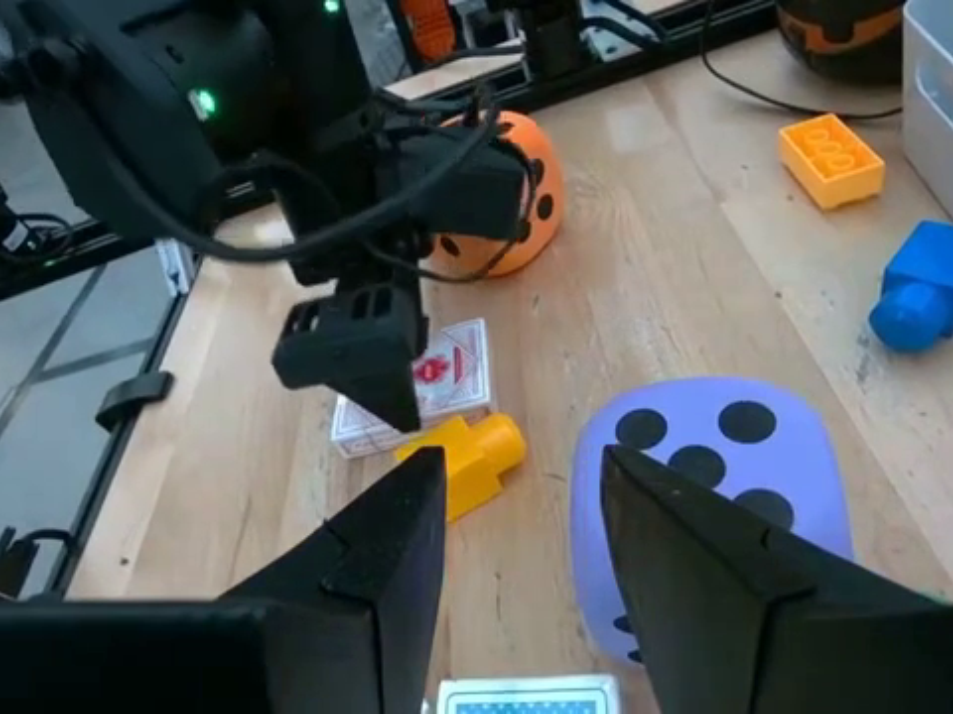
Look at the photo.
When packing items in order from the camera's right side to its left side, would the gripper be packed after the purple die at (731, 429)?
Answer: yes
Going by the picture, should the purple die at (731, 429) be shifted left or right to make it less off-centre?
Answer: left
